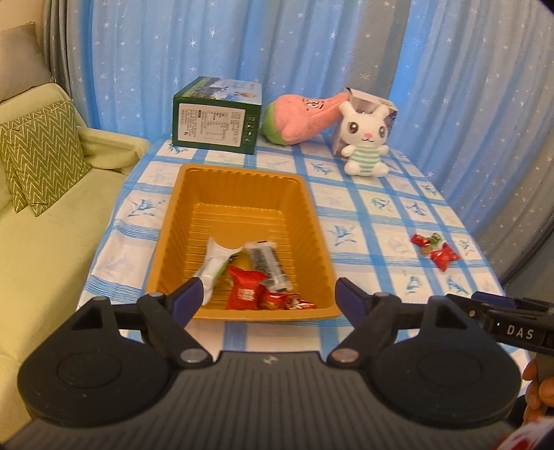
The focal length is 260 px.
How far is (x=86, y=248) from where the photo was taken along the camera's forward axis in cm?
69.9

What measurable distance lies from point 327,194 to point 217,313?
375mm

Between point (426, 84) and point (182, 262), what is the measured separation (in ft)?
3.053

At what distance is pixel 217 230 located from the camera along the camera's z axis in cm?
40.7

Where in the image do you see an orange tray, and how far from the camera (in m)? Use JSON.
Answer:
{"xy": [239, 197], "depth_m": 0.449}

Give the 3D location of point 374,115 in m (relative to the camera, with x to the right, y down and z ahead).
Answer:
(0.258, -0.257, 0.569)

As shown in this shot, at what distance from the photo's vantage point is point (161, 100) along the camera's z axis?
0.944 meters

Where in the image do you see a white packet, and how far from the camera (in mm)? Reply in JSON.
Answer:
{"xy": [213, 262], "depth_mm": 329}

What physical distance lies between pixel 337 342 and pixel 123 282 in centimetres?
29.4

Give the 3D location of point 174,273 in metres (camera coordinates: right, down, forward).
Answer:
(-0.119, 0.067, 0.301)

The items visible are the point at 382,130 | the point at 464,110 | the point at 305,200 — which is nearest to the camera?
the point at 305,200

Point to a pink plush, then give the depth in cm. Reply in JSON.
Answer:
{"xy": [301, 117], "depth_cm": 61.1}

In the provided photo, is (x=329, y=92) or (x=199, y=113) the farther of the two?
(x=329, y=92)

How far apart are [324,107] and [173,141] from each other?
1.292 ft

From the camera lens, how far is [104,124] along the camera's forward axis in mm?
1056

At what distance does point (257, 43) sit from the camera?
0.753 m

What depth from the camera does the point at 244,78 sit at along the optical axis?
84.6 cm

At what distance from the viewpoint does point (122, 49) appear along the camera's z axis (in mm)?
809

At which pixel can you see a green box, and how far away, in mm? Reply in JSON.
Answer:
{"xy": [216, 123], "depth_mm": 549}

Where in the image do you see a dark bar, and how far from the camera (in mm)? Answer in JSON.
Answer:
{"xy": [266, 262], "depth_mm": 348}

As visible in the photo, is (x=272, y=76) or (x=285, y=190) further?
(x=272, y=76)

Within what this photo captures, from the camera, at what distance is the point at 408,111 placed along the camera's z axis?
0.785 meters
